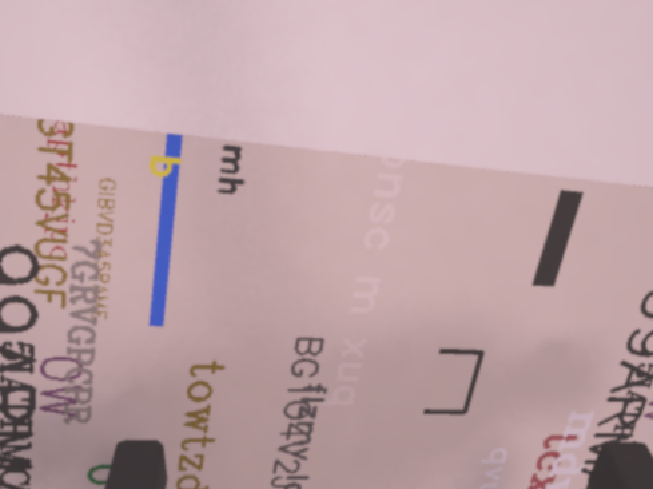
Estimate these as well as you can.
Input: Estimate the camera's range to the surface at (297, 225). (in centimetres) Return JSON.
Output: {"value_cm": 13.1}
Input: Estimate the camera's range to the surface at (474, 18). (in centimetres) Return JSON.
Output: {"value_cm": 12.4}
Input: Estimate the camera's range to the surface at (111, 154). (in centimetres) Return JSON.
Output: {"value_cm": 11.7}
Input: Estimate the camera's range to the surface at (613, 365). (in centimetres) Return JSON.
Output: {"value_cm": 16.6}
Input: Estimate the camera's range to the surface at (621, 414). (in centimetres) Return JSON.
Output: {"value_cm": 17.4}
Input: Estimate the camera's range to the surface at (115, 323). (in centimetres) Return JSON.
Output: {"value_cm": 13.0}
